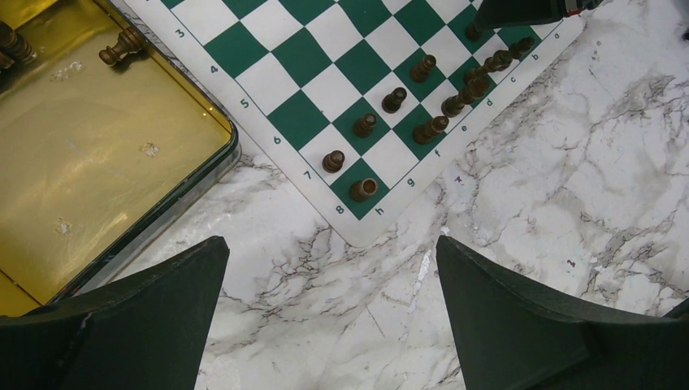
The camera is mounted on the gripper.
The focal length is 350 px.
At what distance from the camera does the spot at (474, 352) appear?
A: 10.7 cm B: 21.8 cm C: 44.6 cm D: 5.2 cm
A
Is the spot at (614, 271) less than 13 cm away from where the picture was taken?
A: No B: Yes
A
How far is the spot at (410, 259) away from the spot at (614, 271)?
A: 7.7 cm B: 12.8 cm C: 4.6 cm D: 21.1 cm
D
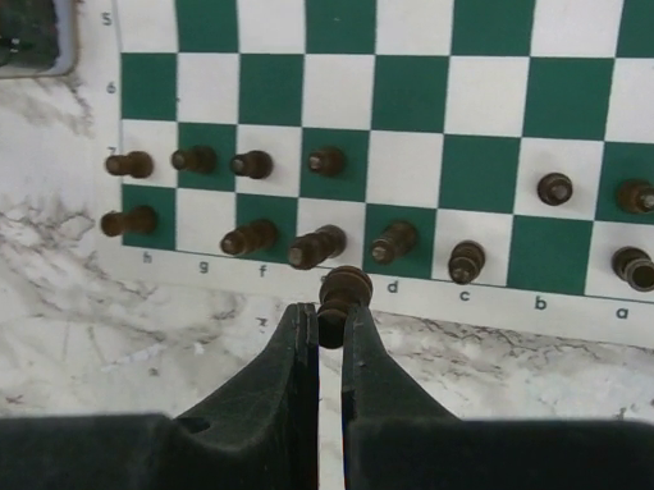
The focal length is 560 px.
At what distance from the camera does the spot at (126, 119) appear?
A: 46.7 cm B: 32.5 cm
B
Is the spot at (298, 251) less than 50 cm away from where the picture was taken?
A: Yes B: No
A
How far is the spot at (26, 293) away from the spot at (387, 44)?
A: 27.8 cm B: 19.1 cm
A
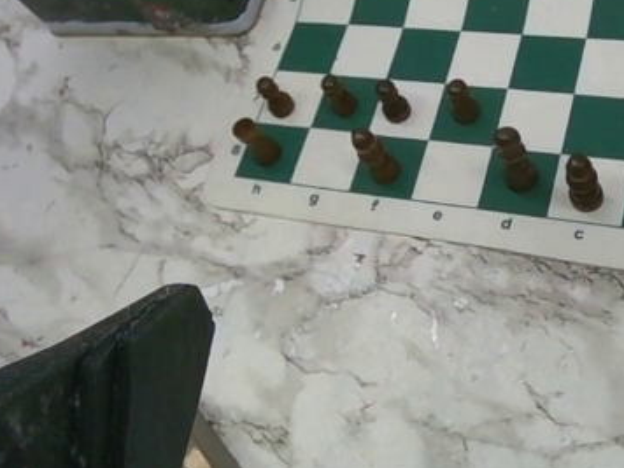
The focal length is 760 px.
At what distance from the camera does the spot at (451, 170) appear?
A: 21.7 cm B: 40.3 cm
B
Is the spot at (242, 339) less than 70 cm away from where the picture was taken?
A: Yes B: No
A
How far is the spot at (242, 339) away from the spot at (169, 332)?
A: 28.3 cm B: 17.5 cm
A
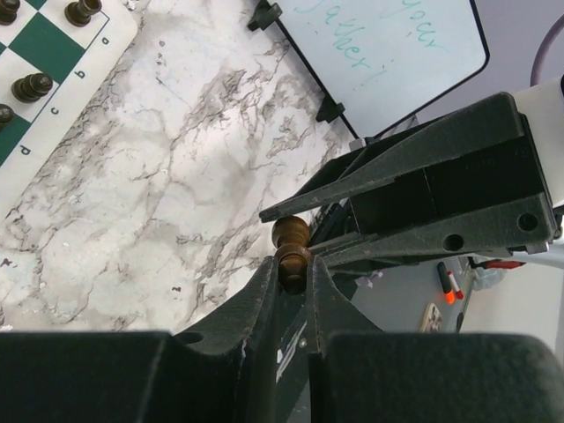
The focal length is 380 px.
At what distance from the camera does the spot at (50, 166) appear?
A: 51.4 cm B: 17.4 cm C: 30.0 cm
C
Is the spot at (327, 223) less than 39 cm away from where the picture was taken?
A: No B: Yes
A
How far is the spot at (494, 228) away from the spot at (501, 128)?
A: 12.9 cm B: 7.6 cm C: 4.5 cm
C
